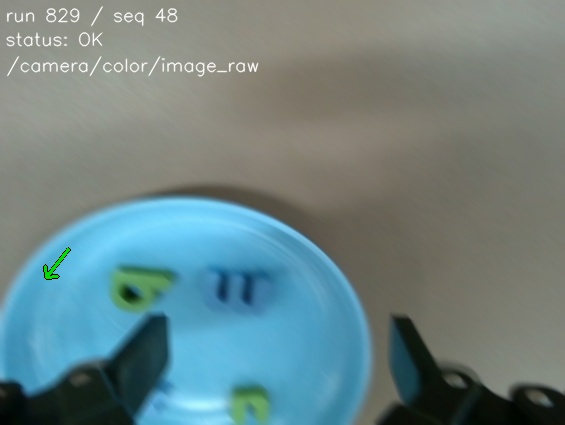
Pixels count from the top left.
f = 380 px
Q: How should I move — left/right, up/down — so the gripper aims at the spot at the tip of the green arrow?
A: 4.9 in to the left and 0.6 in up.
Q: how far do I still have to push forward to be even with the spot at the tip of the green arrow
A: Roughly 1.4 in ahead of the tips.
